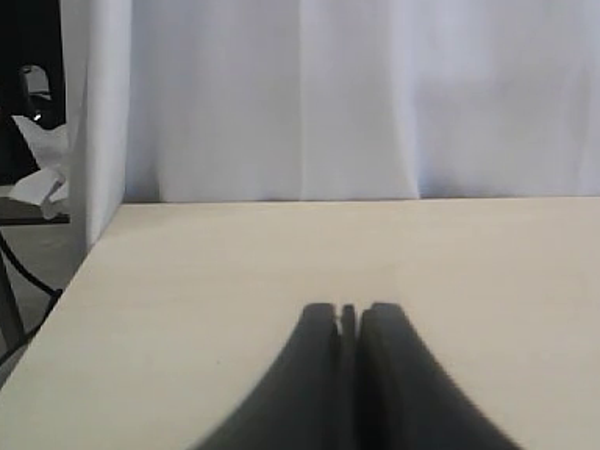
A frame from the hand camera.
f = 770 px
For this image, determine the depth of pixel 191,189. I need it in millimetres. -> 717
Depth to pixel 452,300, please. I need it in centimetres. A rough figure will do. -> 54
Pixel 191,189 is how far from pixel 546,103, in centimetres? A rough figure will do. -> 33
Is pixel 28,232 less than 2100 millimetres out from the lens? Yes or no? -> yes
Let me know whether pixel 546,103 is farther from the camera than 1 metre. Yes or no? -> no
